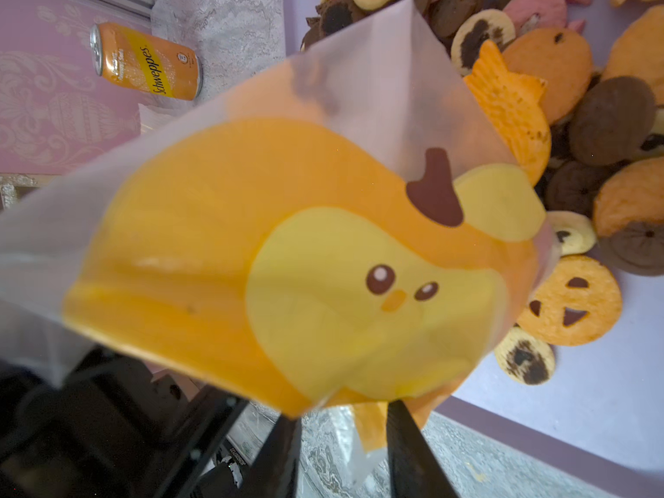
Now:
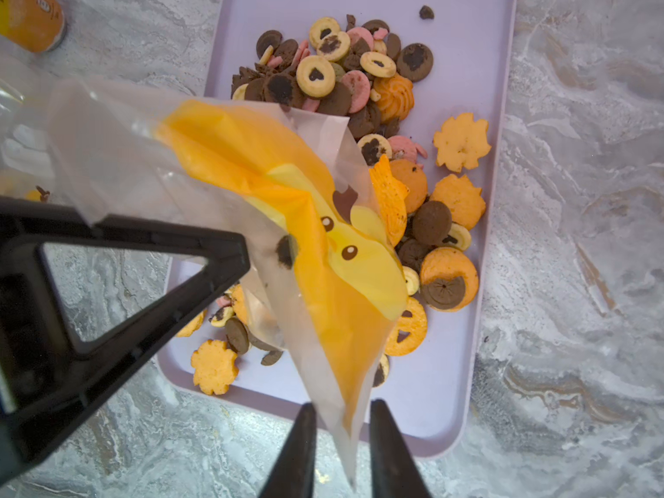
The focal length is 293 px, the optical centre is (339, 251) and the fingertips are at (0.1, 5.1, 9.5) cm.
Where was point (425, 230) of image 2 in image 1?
[594, 140]
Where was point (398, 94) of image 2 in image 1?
out of view
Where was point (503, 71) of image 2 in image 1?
out of view
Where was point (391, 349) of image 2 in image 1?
[554, 335]
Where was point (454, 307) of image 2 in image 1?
out of view
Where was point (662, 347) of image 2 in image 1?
out of view
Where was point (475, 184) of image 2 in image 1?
out of view
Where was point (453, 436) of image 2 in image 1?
out of view
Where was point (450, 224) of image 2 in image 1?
[652, 112]
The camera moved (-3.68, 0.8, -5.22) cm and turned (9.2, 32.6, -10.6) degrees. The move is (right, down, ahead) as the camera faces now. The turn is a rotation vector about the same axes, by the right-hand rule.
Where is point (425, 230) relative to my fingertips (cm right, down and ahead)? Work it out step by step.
Match in image 1: (594, 140)
Lens distortion: small
With the camera's turn undone = (594, 140) rotated by (-9.2, -32.6, 10.6) degrees = (387, 234)
Disparity in x = 387 - 425 = -38 px
Pixels from centre = 387 - 339 = 48 px
Depth = (focal length × move right - pixels from centre × move ahead) / disparity = (293 × (-3.68) - 48 × (-5.22)) / (-38) = (-1078.24 - (-250.56)) / (-38) = -827.68 / (-38) = 21.8 cm
Right of the camera ≈ 6.4 cm
Down from the camera ≈ -1.4 cm
From the fingertips = (right, down, depth) - fingertips = (6.4, -1.4, 21.8) - (0.1, 5.1, 9.5) = (6.3, -6.5, 12.3) cm
If I closed now, would that point be between the fingertips? no
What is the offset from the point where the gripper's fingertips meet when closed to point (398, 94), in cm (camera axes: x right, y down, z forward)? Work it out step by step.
Match in image 1: out of view, so can't triangulate
Depth by eye ≈ 23.9 cm
Right of the camera ≈ 4.8 cm
Down from the camera ≈ -11.9 cm
From the fingertips = (right, down, depth) - fingertips = (4.8, -11.9, 23.9) - (0.1, 5.1, 9.5) = (4.7, -17.0, 14.4) cm
If I closed now, would that point be between the fingertips? no
